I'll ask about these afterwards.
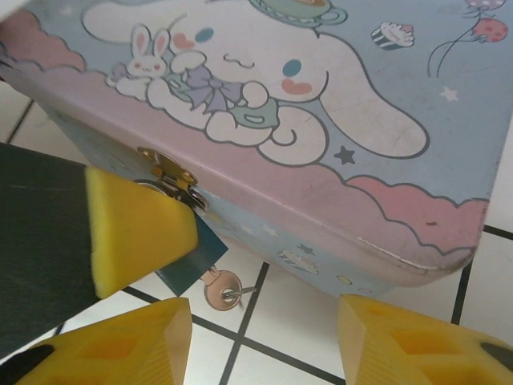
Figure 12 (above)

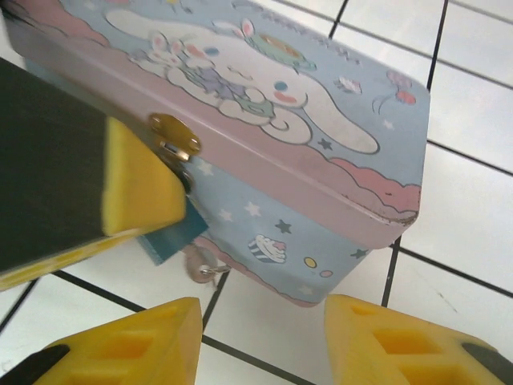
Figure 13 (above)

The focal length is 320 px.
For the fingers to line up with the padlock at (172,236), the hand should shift 3.2 cm to the left.
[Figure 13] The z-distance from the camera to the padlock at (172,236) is 11.3 cm.
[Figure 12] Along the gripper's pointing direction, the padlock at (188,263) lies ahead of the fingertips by 2.0 cm.
